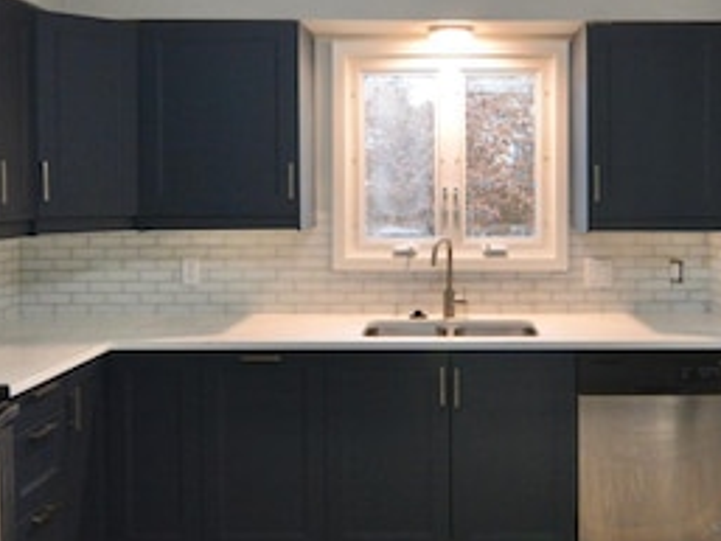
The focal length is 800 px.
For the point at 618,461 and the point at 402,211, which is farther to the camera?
the point at 402,211

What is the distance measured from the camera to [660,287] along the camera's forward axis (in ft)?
11.3

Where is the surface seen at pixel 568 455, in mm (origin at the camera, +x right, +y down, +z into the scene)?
(779, 679, 2967)

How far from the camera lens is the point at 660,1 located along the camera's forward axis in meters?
3.12

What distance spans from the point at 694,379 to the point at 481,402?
0.79 metres

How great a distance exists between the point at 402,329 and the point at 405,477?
0.62 m

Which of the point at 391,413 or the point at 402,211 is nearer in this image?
the point at 391,413

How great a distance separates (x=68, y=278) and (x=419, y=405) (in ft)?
5.57

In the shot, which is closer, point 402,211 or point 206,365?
point 206,365

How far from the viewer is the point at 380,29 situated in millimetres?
3404

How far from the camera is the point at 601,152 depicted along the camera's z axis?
3.11 meters

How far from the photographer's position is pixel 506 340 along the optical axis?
2952mm

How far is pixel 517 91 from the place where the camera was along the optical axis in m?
3.56

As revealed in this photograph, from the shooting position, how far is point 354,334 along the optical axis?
313 cm

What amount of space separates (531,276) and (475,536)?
1136 mm

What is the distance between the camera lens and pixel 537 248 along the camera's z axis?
140 inches

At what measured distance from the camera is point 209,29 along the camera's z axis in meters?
3.25

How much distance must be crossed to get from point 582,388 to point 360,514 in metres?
0.95

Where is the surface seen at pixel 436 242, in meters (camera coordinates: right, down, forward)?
(0.35, -0.13, 3.60)

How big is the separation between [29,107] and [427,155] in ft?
5.31

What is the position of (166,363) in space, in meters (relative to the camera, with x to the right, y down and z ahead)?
(-0.69, 0.33, 3.11)
